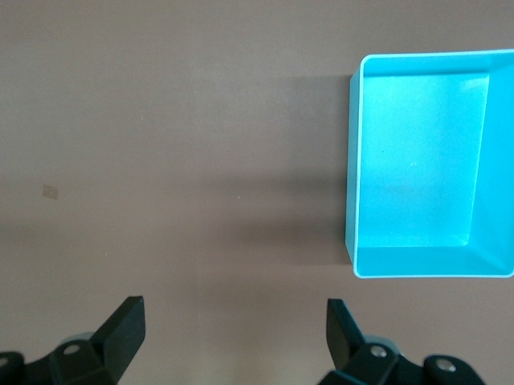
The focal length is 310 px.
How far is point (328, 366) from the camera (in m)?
0.610
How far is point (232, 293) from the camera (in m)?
0.588
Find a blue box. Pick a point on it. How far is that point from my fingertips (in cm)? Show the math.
Where the fingertips would meet: pixel (238, 306), depth ~ 16.4 cm
Blue box: pixel (430, 202), depth ~ 54.0 cm
Forward = object depth - fingertip depth = 54.0 - 16.4 = 37.6 cm
Right of the fingertips ~ 31.1 cm
Down from the fingertips ~ -4.4 cm
Straight-line distance = sqrt(forward**2 + right**2 + down**2) = sqrt(37.6**2 + 31.1**2 + (-4.4)**2) = 49.0 cm
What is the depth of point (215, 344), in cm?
61.1
